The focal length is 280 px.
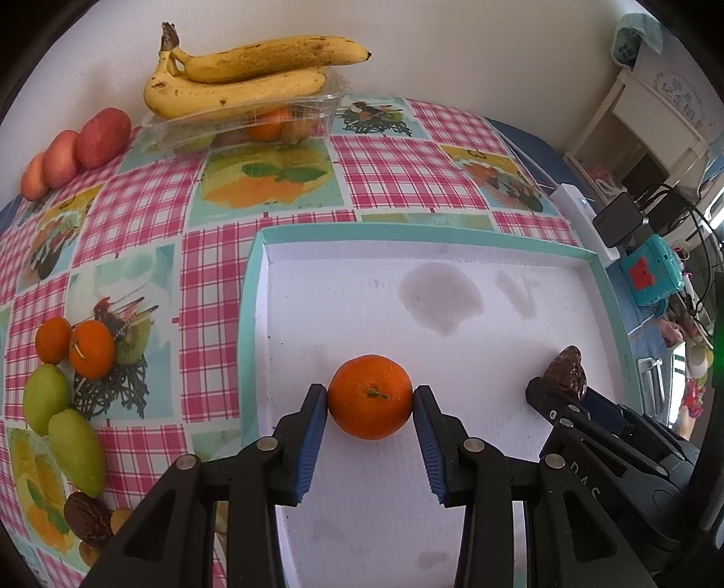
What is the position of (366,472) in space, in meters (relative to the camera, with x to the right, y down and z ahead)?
(0.000, 0.080, 0.128)

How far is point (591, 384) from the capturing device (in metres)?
0.17

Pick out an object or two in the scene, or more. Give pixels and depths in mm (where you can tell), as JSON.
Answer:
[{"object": "teal-rimmed tray", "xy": [407, 233], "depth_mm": 160}, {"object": "orange tangerine", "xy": [368, 409], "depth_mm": 111}, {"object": "dark fruit", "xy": [88, 520]}]

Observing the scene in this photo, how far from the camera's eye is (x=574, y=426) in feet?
0.34

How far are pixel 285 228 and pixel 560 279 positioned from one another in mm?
233

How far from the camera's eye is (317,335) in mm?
151

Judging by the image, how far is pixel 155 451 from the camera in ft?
0.36

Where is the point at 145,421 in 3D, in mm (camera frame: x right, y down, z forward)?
(-128, 60, 114)

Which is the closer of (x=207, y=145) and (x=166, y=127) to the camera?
(x=166, y=127)

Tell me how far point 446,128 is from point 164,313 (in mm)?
368

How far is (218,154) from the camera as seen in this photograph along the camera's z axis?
198mm

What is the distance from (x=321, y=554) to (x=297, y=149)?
11.84 inches

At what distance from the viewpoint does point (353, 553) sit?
10.8 cm

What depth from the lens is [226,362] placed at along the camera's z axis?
0.14 metres

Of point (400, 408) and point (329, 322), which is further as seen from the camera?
point (329, 322)

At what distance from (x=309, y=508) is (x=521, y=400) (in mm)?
145

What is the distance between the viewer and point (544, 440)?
150mm

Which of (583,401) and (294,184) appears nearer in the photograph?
(583,401)
